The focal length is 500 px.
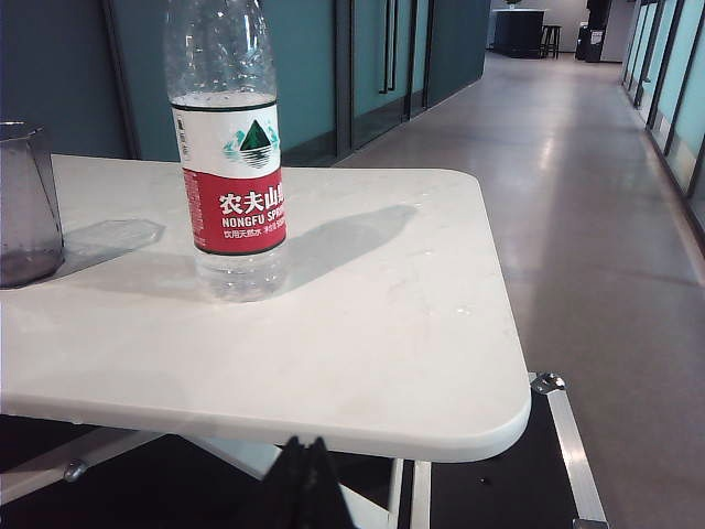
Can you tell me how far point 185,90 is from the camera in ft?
0.93

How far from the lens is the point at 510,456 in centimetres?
62.8

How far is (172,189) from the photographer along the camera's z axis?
57.5 centimetres

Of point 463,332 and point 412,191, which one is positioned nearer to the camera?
point 463,332

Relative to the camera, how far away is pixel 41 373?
0.28 m

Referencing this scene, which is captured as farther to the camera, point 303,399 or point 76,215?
point 76,215

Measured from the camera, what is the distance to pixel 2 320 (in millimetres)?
324

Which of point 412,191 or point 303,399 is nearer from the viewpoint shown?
point 303,399

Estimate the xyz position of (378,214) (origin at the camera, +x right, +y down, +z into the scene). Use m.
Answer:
(0.020, -0.050, 0.510)

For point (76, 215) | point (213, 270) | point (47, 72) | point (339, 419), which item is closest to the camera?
point (339, 419)

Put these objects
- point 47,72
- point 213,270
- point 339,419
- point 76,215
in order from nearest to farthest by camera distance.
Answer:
point 339,419 → point 213,270 → point 76,215 → point 47,72

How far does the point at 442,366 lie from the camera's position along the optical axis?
28.4 cm

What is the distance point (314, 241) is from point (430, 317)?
0.499 feet

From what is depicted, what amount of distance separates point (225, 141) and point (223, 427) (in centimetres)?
15.9

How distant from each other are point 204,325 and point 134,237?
6.82 inches

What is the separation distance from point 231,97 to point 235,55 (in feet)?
0.07

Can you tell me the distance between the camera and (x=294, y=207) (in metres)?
0.52

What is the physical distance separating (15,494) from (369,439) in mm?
361

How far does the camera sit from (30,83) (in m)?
1.66

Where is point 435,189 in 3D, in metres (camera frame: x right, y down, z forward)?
(0.090, -0.086, 0.585)

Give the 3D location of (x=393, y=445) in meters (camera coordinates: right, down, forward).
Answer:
(0.017, 0.087, 0.238)

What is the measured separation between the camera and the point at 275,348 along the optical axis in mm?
298

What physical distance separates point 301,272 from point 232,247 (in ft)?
0.25
